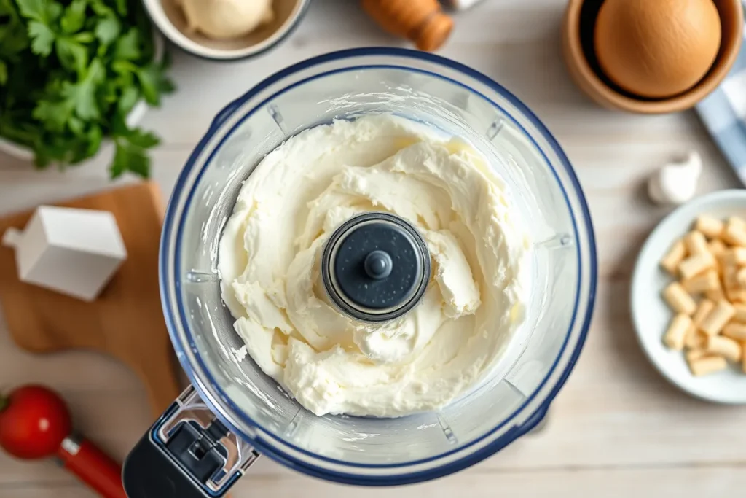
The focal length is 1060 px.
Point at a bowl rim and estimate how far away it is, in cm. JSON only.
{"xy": [329, 462], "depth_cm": 45.6}
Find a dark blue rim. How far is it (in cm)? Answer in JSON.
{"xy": [250, 421], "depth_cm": 46.2}
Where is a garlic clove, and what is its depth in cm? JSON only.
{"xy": [676, 181], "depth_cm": 59.6}
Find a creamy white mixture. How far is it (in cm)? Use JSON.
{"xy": [299, 292], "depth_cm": 46.2}
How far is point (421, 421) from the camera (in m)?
0.484
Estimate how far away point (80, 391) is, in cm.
61.0
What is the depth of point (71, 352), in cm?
60.9
